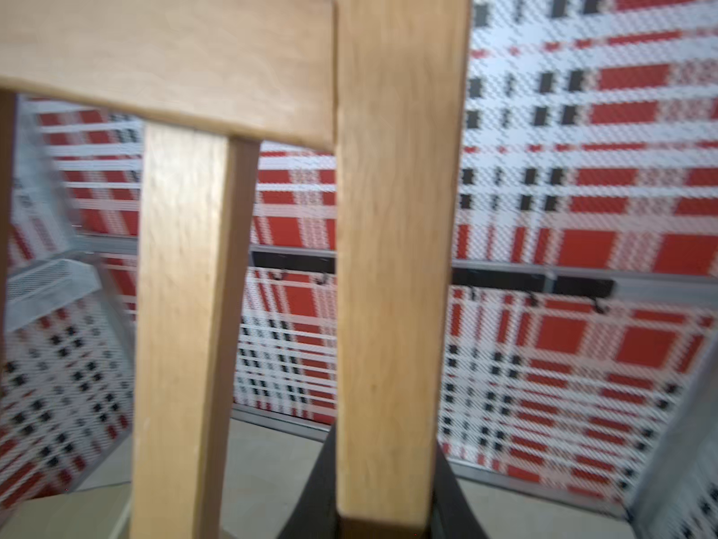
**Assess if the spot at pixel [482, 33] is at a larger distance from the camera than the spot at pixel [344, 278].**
Yes

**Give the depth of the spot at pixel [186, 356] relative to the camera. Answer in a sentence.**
The depth of the spot at pixel [186, 356] is 0.075m.

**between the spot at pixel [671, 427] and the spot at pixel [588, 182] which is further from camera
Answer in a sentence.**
Between the spot at pixel [671, 427] and the spot at pixel [588, 182], the one lying at greater depth is the spot at pixel [671, 427].

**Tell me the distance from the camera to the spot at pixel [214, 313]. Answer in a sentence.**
The z-distance from the camera to the spot at pixel [214, 313] is 0.072m.

